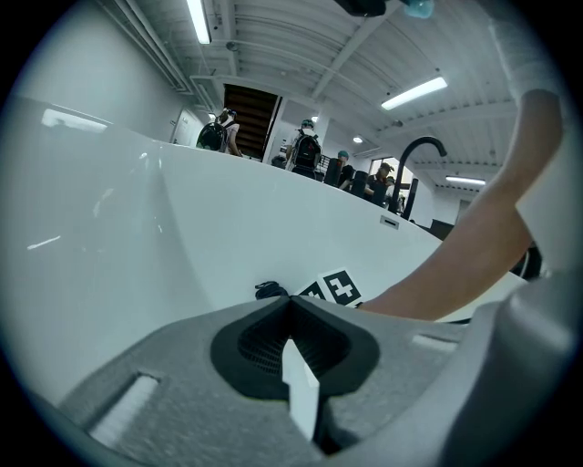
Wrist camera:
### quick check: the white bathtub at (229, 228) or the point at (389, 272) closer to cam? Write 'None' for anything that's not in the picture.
white bathtub at (229, 228)

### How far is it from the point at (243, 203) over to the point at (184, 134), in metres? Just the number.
5.002

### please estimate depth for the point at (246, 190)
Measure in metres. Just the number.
0.299

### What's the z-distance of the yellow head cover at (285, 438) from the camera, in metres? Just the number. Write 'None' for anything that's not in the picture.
None

